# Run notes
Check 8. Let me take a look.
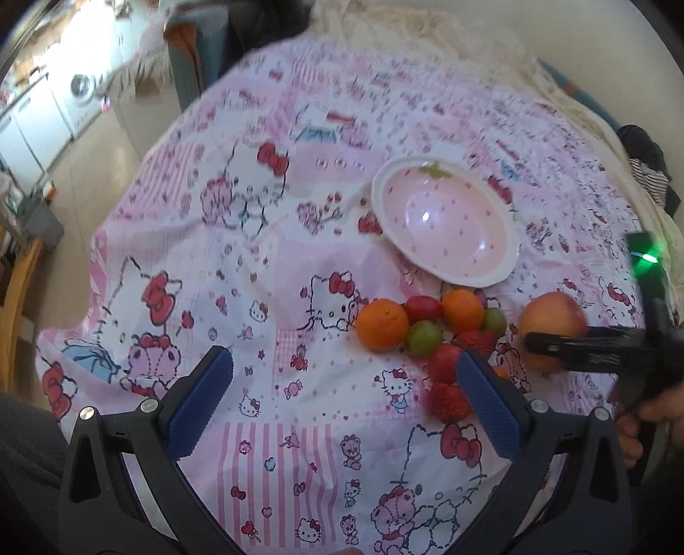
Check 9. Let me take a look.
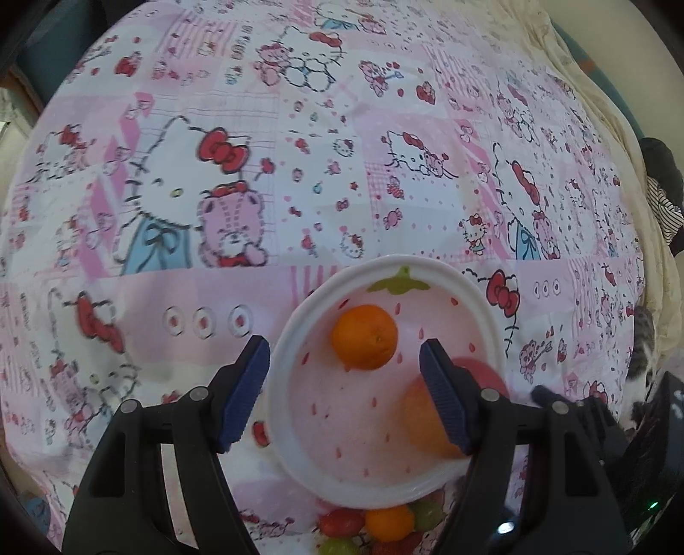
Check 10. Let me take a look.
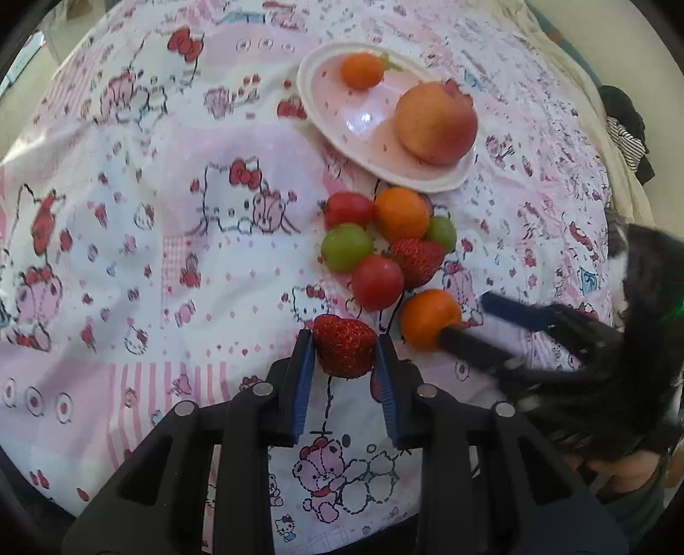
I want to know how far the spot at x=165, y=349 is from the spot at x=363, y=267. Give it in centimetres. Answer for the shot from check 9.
14.3 cm
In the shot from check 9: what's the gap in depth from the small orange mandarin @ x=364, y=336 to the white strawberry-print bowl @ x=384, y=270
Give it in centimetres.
That's about 2.5 cm.
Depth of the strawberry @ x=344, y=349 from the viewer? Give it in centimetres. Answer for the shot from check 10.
I'd estimate 11.4 cm.
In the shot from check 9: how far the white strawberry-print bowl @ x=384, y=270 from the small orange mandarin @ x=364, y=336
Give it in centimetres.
It comes to 5.0 cm.
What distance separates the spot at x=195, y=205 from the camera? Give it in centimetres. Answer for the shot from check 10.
14.5 cm from the camera.
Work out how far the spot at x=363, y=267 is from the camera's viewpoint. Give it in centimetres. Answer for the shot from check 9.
Roughly 17.2 cm from the viewpoint.
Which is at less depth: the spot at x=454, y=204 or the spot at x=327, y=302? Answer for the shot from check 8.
the spot at x=327, y=302
